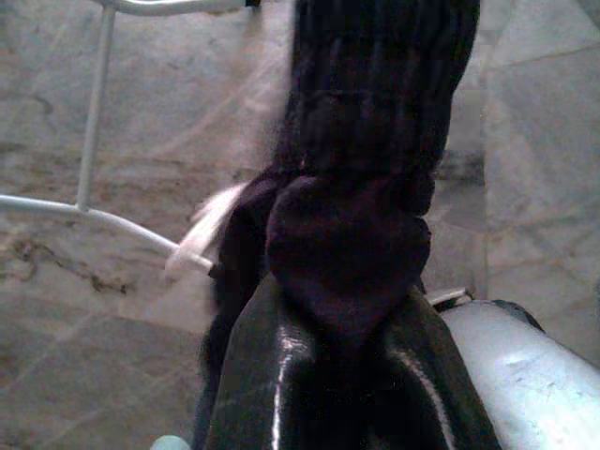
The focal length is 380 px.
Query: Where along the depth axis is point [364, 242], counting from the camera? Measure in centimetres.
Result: about 6.3cm
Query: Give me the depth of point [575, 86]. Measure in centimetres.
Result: about 58.2cm
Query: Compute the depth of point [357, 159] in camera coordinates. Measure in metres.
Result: about 0.066m
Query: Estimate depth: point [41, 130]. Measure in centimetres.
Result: about 79.1cm
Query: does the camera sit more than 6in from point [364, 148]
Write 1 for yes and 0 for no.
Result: 0
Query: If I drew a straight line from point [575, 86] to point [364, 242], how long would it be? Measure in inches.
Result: about 27.4in
